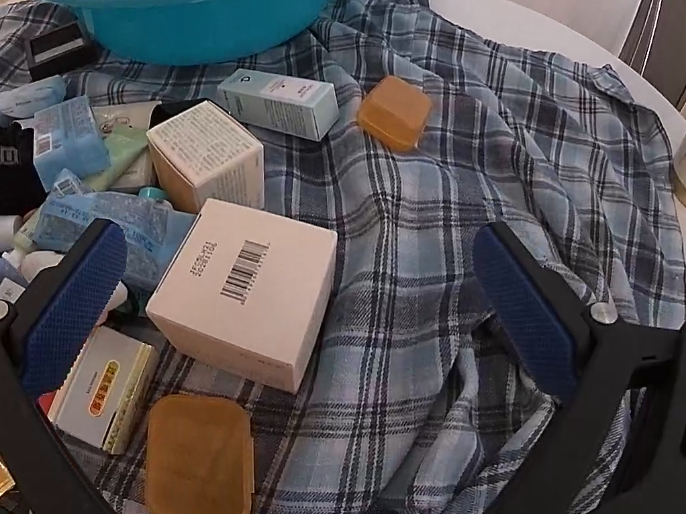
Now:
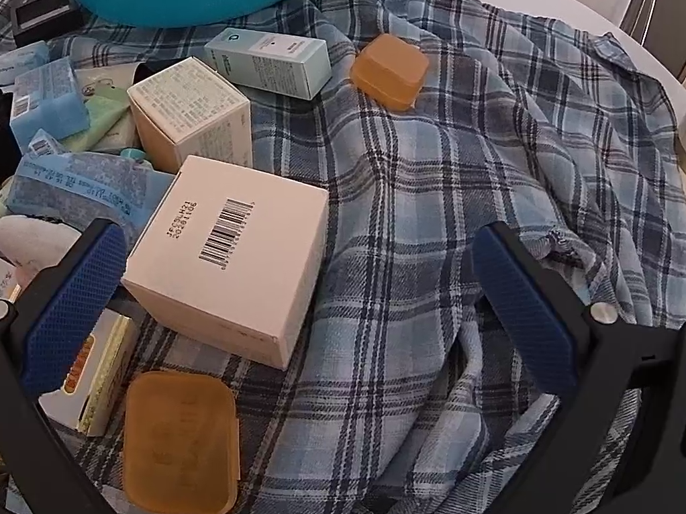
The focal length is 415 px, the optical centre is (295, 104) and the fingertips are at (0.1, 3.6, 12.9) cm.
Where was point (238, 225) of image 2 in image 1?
[255, 265]
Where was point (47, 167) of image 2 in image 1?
[74, 206]
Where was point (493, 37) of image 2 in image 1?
[493, 74]
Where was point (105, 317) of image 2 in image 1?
[128, 346]
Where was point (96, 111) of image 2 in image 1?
[115, 149]
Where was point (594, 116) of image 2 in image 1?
[590, 150]
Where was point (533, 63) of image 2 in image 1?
[532, 99]
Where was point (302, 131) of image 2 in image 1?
[311, 171]
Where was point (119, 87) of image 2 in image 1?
[136, 126]
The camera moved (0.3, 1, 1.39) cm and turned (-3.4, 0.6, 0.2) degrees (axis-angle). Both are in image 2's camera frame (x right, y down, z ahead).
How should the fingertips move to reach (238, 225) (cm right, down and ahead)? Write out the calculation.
In image 1: (255, 265)
Lens distortion: small
Without the rotation = (255, 265) rotated by (3.4, -0.6, -0.2) degrees = (252, 238)
Parallax in x = 252 - 238 = 14 px
Pixels from centre = 252 - 295 = -43 px
Depth = (focal length · move right - pixels from centre · move ahead) / parallax = (415 · 0.3 - (-43) · 1.39) / 14 = (124.5 - (-59.77)) / 14 = 184.27 / 14 = 13.2 cm
Right of the camera ≈ -1.9 cm
Down from the camera ≈ 4.0 cm
From the fingertips = (right, down, depth) - fingertips = (-1.9, 4.0, 13.2) - (0.1, 3.6, 12.9) = (-2.0, 0.4, 0.3) cm
Would the fingertips close on that exact spot? yes
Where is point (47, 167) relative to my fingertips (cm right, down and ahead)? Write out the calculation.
In image 1: (74, 206)
Lens distortion: too large to triangulate
Depth by eye ≈ 15.3 cm
Right of the camera ≈ -10.6 cm
Down from the camera ≈ 2.7 cm
From the fingertips = (right, down, depth) - fingertips = (-10.6, 2.7, 15.3) - (0.1, 3.6, 12.9) = (-10.7, -0.9, 2.4) cm
Would the fingertips close on that exact spot? no
